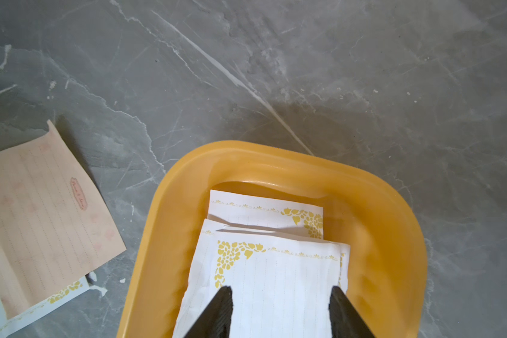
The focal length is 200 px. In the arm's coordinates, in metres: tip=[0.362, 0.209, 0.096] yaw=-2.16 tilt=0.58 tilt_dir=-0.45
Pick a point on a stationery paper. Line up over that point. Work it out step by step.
Stationery paper: at (49, 232)
Spot straight below the gripper: (283, 265)
Offset right in the picture ≈ -0.235 m
Offset up in the picture ≈ 0.013 m
Picture right, in the arm's axes = (cos(yaw), sin(yaw)) = (cos(-2.16), sin(-2.16)) = (-0.556, -0.831)
Picture up, in the arm's axes = (-sin(yaw), cos(yaw)) = (0.831, -0.556)
Move = offset right × picture right + offset up × picture up = -0.235 × (-0.556, -0.831) + 0.013 × (0.831, -0.556) = (0.141, 0.188) m
Target = tip + move = (0.362, 0.209) + (0.141, 0.188) = (0.503, 0.397) m
Distance to move = √(0.141² + 0.188²) = 0.235 m
Lined up before the move (within 0.02 m)? 0.235 ≥ 0.02, so no
